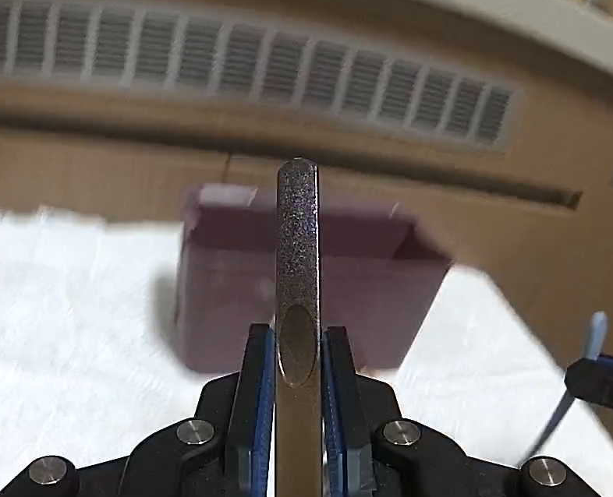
The stainless-steel spoon at <297, 464> to pixel <521, 307>, how far? Answer: 62.5 cm
between the stainless-steel spoon at <297, 464> and the slotted vent grille at <215, 67> which is further from camera Answer: the slotted vent grille
Need the closer of pixel <5, 341> and pixel <521, 307> to the camera. Answer: pixel <5, 341>
Report the depth difference of pixel <93, 261> with respect to pixel <299, 231>. Answer: 29.0 cm
Is the distance from the camera to pixel <474, 100> greater than the distance to pixel <612, 8>? True or false? Answer: false
How far away does pixel <235, 259> sit from the point where this was shot? Answer: 27.9 cm
Now find how far the slotted vent grille at <215, 67> is from pixel <235, 259>. Answer: 19.7 cm
